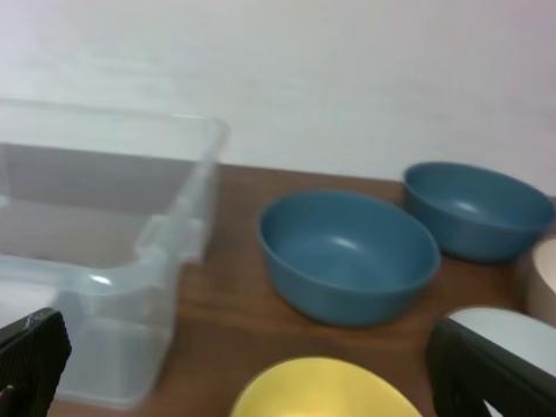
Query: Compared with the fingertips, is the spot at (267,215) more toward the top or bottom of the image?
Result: Top
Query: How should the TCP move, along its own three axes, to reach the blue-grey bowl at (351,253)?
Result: Right 4.8 in, down 6.0 in, forward 11.6 in
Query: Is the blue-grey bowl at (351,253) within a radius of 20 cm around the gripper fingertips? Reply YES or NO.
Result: NO
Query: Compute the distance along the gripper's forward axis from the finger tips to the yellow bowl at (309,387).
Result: 4.3 in
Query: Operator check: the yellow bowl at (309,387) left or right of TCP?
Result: Right
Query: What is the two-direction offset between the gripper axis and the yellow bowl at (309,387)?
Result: Right 1.8 in, down 5.7 in
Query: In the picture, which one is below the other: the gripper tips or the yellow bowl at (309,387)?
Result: The yellow bowl at (309,387)
